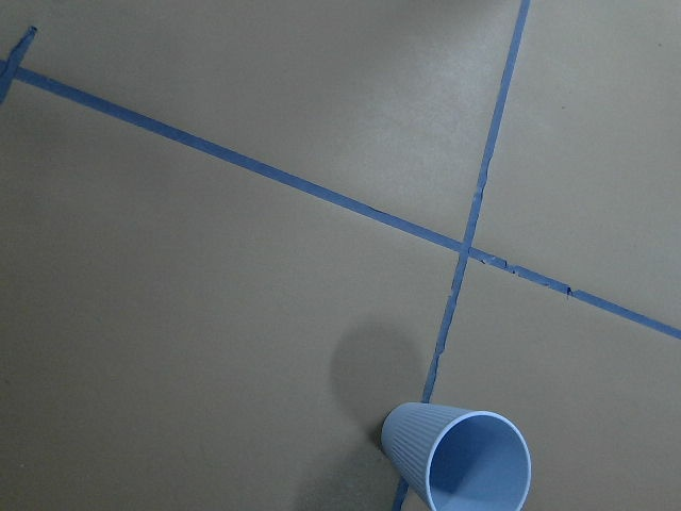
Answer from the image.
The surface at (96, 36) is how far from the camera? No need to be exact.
0.38 m.
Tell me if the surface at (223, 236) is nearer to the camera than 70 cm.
Yes.
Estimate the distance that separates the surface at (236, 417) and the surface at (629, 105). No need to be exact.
0.53 m.
